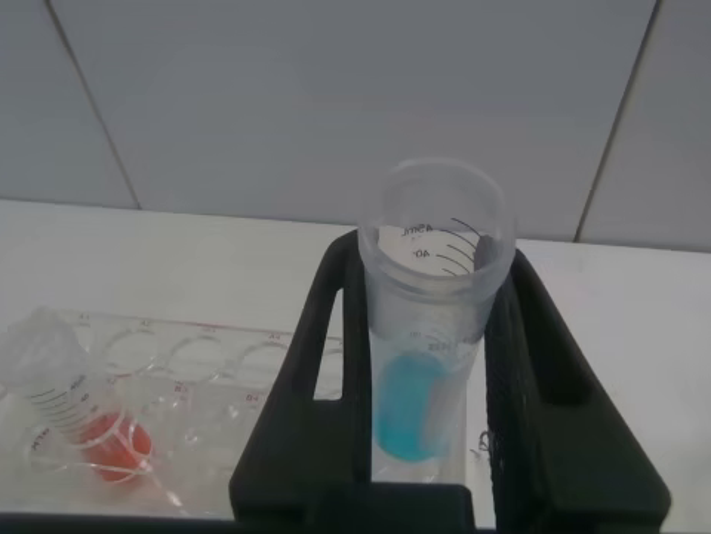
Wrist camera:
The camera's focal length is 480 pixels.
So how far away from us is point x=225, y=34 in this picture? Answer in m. 0.337 m
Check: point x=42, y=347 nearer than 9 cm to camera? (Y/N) N
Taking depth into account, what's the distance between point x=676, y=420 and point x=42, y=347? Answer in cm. 33.6 cm
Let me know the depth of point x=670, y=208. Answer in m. 0.363 m
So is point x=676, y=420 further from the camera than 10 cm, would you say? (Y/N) Y
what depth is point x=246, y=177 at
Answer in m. 0.417 m
